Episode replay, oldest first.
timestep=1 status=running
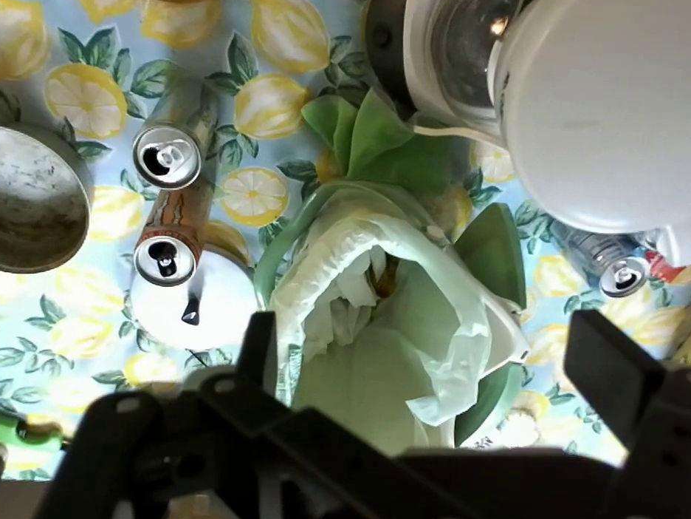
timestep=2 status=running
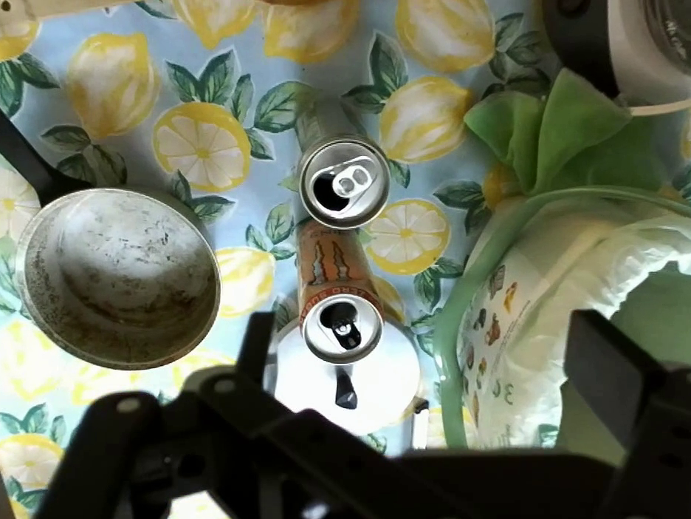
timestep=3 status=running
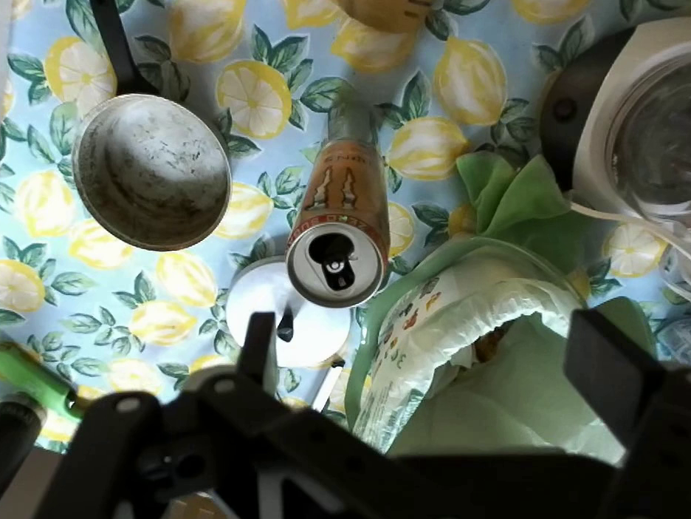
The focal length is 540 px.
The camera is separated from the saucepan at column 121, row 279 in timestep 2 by four hundred eighty-eight millimetres.
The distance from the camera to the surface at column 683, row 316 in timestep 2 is four hundred nineteen millimetres.
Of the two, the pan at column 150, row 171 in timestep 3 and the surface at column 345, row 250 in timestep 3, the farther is the pan at column 150, row 171 in timestep 3.
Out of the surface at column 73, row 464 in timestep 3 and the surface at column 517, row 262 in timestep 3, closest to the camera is the surface at column 73, row 464 in timestep 3.
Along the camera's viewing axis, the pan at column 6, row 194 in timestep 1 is five hundred eighty-two millimetres out.
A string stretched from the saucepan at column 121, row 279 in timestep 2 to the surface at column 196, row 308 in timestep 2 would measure seventy-two millimetres.
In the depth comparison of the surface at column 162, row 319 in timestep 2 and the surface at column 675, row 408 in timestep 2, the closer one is the surface at column 675, row 408 in timestep 2.
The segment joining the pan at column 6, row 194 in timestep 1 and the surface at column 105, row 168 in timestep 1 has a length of one hundred fourteen millimetres.
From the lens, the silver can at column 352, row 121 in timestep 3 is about four hundred eighty-two millimetres away.
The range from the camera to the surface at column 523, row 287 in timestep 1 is four hundred ninety-four millimetres.
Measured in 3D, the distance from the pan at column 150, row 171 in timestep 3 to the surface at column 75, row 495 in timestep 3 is five hundred fifty-five millimetres.
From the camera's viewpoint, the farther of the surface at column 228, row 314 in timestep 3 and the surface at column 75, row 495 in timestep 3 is the surface at column 228, row 314 in timestep 3.
